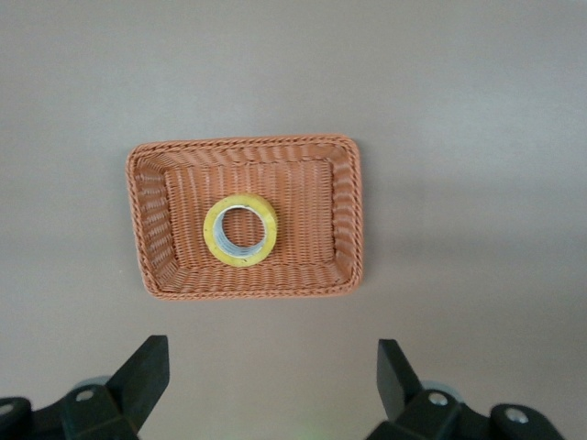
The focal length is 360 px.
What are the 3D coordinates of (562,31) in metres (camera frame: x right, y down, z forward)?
(0.401, -0.290, 0.533)

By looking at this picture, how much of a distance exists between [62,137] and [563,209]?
831 mm

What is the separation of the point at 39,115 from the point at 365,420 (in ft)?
2.539

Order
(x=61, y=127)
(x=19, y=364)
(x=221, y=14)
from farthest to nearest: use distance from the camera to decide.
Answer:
(x=19, y=364)
(x=61, y=127)
(x=221, y=14)

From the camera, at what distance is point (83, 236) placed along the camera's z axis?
60.4cm

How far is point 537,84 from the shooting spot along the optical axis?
548 mm

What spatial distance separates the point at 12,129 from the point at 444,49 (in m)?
0.697

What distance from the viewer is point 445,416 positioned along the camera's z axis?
9.7 cm

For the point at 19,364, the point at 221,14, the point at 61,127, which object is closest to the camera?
the point at 221,14

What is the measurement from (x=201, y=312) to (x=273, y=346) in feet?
0.468

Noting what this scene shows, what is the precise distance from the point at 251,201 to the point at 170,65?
249 mm

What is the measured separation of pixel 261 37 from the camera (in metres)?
0.540

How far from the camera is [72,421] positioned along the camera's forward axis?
3.74 inches

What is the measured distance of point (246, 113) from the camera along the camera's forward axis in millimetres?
563

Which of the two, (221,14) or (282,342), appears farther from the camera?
(282,342)

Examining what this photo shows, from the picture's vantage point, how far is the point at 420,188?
0.581m

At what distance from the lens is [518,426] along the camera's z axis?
91 millimetres

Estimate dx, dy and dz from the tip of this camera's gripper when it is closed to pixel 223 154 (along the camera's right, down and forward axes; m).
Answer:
(-0.101, -0.168, 0.375)

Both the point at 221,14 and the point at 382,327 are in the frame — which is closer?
the point at 221,14

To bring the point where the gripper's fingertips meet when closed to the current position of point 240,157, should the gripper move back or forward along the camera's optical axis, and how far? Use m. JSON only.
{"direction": "forward", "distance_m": 0.389}

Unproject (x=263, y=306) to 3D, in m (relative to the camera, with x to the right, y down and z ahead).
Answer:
(-0.057, 0.145, 0.624)

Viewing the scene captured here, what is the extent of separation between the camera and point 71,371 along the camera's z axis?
0.653 metres

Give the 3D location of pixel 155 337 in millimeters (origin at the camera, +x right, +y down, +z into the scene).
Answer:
(-59, 48, 148)

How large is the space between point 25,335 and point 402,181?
0.721 m

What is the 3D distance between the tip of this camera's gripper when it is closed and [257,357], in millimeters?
515

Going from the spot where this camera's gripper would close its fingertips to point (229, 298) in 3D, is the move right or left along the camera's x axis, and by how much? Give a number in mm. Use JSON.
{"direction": "left", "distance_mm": 95}
